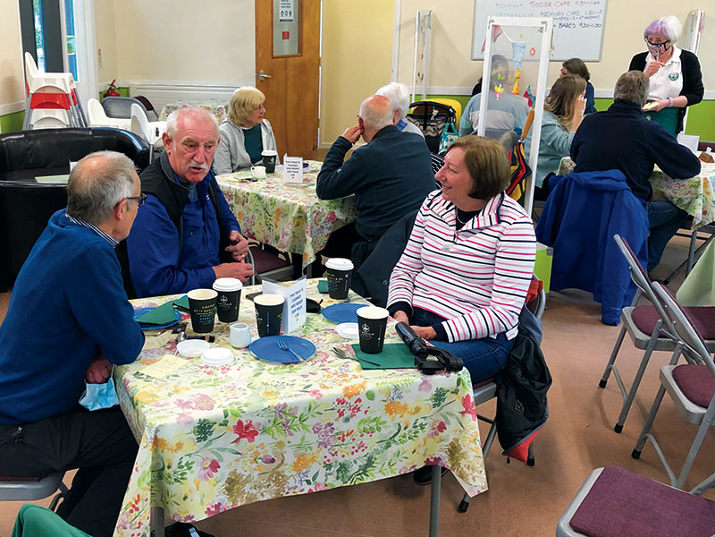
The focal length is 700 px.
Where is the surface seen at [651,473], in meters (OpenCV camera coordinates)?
(1.08, 0.75, 2.55)

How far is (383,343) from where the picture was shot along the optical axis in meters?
1.78

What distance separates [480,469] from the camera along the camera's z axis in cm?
175

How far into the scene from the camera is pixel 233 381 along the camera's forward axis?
5.18 feet

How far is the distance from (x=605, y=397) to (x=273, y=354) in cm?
198

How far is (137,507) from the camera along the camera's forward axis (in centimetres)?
140

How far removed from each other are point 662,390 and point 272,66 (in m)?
5.19

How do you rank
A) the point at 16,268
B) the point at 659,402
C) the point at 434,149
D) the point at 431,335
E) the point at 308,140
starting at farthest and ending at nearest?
the point at 308,140
the point at 434,149
the point at 16,268
the point at 659,402
the point at 431,335

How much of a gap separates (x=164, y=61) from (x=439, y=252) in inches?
233

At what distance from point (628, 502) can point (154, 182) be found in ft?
5.55

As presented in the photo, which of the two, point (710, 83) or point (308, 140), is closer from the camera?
point (710, 83)

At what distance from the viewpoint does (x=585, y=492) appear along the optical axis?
63.0 inches

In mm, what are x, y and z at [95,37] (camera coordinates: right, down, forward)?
(-2479, -2183, 6578)

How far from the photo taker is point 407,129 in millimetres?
3865

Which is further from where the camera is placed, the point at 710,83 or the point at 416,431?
the point at 710,83

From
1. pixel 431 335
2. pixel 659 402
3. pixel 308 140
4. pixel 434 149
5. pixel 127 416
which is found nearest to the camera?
pixel 127 416

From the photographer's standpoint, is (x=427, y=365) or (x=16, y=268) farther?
(x=16, y=268)

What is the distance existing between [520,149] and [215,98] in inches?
160

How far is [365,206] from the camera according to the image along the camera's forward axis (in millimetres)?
3396

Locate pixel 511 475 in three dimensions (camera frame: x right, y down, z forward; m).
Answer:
(0.55, 0.74, 2.50)

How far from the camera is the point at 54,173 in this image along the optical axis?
14.4 feet

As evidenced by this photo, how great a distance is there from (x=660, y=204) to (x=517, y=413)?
2.61m

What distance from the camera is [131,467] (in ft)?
5.90
